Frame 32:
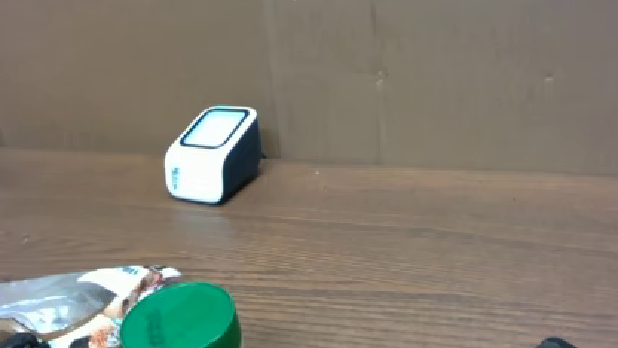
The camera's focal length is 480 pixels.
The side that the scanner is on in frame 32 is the left.
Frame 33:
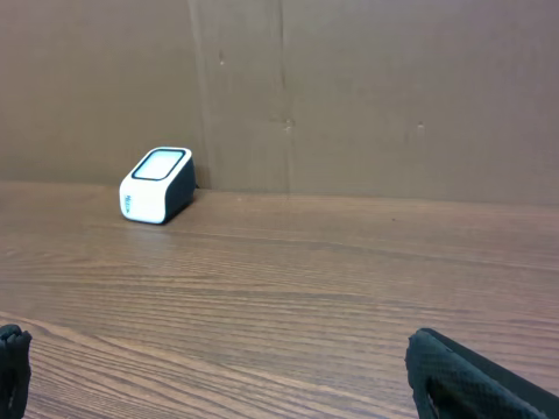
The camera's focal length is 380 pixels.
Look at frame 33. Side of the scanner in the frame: left.
